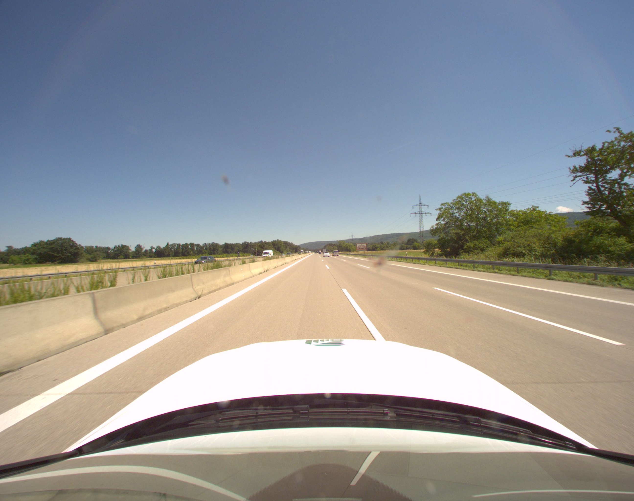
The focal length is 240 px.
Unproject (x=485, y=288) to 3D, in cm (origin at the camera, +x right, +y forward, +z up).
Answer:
(651, 939, -154)

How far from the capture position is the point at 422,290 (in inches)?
367

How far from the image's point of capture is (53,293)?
4.77 meters

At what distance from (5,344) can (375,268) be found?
19.4m

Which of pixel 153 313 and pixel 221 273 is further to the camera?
pixel 221 273

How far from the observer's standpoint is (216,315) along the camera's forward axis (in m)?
5.85

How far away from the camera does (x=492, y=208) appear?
109ft

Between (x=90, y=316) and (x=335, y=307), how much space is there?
511 centimetres

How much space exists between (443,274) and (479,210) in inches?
976

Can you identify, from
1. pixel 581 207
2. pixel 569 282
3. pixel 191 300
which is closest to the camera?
pixel 191 300

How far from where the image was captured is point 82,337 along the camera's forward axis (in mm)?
4087

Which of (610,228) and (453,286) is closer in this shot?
(453,286)

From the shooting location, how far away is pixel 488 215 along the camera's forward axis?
32.6 meters

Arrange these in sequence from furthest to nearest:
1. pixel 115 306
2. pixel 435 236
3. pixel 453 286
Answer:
pixel 435 236 > pixel 453 286 > pixel 115 306

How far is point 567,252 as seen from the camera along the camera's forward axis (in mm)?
20014

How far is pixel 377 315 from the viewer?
568cm

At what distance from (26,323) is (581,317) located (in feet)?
33.4

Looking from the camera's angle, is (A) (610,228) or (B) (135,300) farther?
(A) (610,228)

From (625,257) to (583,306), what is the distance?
16.2m

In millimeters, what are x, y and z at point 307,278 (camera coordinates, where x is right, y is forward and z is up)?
(-833, 13845, -1681)

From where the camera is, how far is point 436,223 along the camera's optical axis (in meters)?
38.2

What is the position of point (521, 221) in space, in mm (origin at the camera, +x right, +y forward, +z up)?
(27394, 32475, 3768)

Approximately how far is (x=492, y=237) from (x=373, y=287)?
35406mm
